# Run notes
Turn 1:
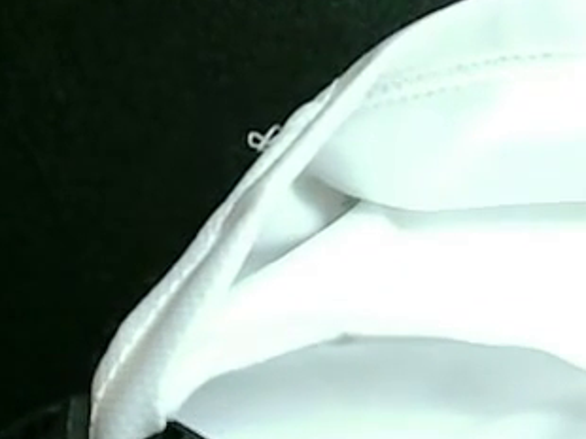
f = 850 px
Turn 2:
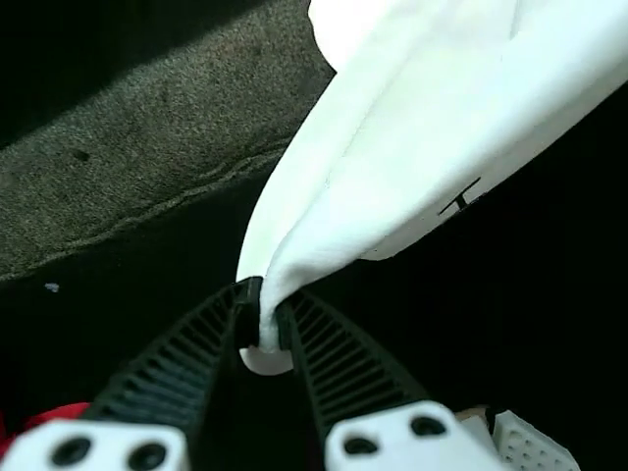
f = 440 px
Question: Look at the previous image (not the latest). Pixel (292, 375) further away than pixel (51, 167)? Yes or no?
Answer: no

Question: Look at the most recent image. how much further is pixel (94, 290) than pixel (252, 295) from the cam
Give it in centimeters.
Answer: about 20.9 centimetres

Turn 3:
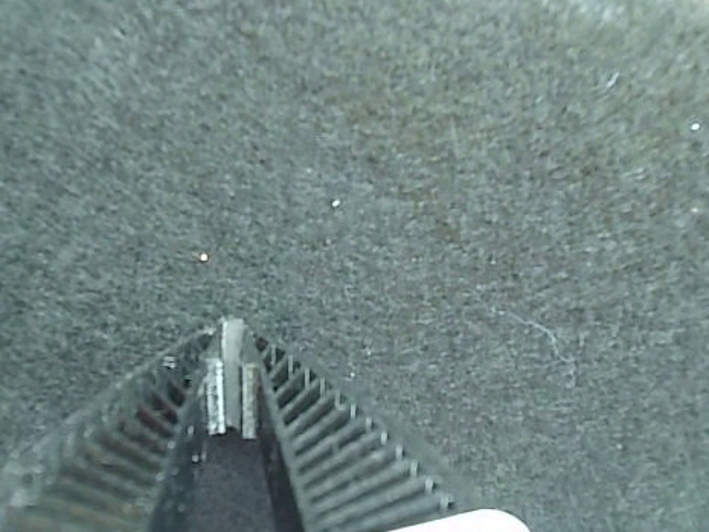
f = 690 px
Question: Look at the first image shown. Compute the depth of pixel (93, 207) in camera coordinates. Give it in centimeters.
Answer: about 18.9 centimetres

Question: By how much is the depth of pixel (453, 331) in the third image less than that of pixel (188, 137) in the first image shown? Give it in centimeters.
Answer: 3.0 centimetres

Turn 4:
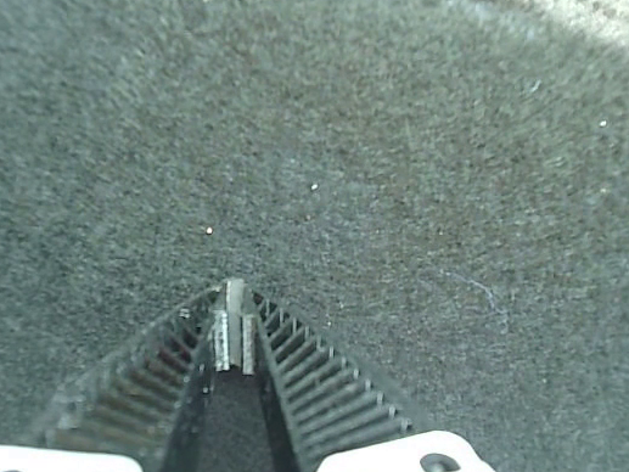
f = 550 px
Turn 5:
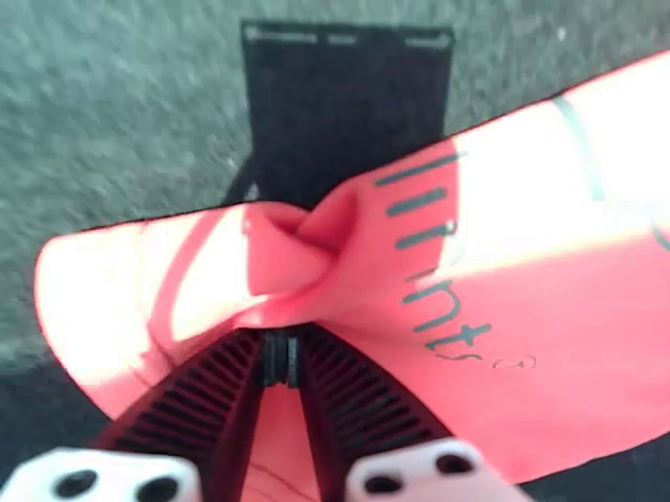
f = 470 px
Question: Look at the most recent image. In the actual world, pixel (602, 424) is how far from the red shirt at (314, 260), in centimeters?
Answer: about 11.4 centimetres

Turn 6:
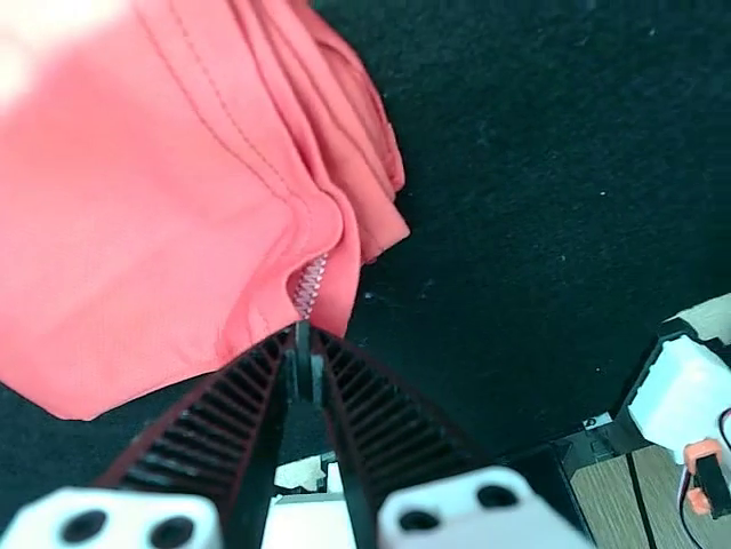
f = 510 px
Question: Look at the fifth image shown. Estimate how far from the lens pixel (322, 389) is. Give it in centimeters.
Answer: about 9.9 centimetres

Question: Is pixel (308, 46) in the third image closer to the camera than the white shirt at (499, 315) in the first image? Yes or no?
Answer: yes

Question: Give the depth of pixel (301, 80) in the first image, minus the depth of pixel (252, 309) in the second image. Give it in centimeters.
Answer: 6.3 centimetres

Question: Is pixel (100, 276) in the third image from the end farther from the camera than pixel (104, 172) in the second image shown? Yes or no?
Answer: no

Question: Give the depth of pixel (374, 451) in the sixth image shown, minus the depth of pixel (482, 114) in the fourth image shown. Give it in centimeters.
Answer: -5.8 centimetres

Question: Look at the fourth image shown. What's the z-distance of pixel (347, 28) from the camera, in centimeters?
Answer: about 14.2 centimetres

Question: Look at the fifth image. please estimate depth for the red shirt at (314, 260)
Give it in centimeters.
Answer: about 11.8 centimetres

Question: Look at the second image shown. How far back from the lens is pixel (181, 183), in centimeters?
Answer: about 31.0 centimetres

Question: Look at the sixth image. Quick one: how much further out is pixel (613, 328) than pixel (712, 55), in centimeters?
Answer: about 5.5 centimetres

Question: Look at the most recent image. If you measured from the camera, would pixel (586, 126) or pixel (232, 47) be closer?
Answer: pixel (232, 47)

